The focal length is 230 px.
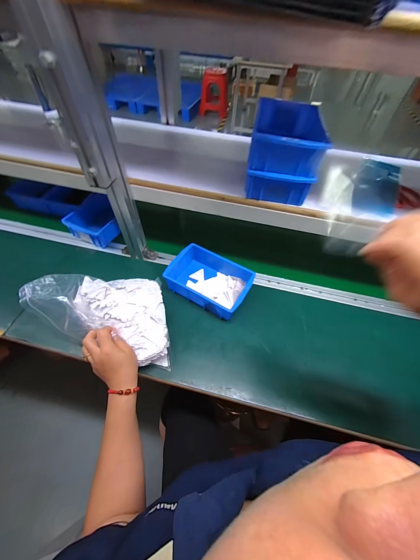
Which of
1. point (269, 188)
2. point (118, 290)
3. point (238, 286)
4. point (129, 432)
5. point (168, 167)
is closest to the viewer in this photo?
point (129, 432)

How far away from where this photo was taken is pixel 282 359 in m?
0.521

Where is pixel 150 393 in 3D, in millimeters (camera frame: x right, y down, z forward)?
(-195, 374, 752)

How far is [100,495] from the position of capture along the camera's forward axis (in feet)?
1.161

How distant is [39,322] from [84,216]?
36.0 centimetres

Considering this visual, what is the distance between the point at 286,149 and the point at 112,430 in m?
0.570

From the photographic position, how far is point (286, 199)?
0.472 m

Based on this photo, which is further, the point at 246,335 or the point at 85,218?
the point at 85,218

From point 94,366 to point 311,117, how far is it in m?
0.685

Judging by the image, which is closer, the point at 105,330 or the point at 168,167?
the point at 105,330

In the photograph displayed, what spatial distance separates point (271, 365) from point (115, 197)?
520 mm

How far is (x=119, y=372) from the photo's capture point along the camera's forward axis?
41.8 cm

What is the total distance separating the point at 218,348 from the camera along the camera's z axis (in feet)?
1.716

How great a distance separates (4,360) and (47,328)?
98.8 cm

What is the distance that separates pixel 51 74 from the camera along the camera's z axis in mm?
316

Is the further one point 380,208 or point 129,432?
point 380,208

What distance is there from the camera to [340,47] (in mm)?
287

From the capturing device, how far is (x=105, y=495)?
1.163 ft

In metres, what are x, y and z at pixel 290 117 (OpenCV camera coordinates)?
(0.179, -0.363, 0.509)

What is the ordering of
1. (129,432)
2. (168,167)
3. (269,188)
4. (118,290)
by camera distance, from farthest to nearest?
(168,167)
(118,290)
(269,188)
(129,432)

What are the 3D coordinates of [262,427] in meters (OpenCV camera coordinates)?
(0.208, 0.586, 0.905)

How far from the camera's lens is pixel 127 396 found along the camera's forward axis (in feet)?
1.352

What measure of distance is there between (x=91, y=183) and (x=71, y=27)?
209 mm
